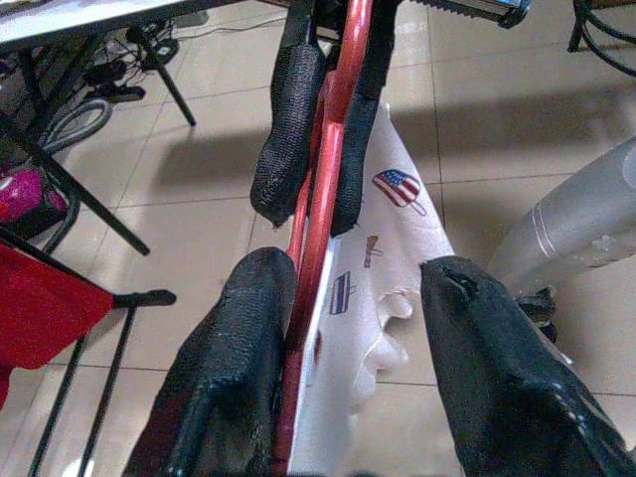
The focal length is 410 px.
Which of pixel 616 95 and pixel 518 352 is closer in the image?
pixel 518 352

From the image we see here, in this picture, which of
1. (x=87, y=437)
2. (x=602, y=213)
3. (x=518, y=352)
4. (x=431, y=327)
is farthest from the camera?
(x=87, y=437)

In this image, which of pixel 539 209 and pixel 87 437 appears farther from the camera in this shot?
pixel 87 437

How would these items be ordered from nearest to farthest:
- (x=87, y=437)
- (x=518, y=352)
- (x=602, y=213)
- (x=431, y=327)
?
(x=518, y=352) < (x=431, y=327) < (x=602, y=213) < (x=87, y=437)

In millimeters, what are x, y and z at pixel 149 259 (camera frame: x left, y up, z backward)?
(493, -56, -1170)

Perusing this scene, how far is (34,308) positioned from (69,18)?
54.3 cm

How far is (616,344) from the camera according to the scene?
81.7cm

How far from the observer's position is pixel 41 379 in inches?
41.46

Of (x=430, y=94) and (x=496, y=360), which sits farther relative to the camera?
(x=430, y=94)

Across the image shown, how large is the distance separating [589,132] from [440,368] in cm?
122.6

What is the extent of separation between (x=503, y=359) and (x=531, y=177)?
111.3cm

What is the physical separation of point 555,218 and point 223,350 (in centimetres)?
47.5

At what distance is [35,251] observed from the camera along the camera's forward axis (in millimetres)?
896

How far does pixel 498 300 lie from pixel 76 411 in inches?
46.36

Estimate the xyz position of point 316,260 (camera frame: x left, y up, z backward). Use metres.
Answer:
(0.001, -0.004, -0.089)

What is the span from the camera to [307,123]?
0.387 feet

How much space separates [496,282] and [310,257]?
1.51 inches

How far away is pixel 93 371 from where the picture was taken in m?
1.026

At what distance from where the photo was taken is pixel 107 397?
3.214 ft

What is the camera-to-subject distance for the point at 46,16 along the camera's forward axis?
63.7 cm

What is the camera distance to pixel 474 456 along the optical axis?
2.74 inches

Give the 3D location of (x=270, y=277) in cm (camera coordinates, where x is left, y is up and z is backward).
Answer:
(1.0, -0.7, -7.9)

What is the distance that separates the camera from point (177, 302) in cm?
107.3
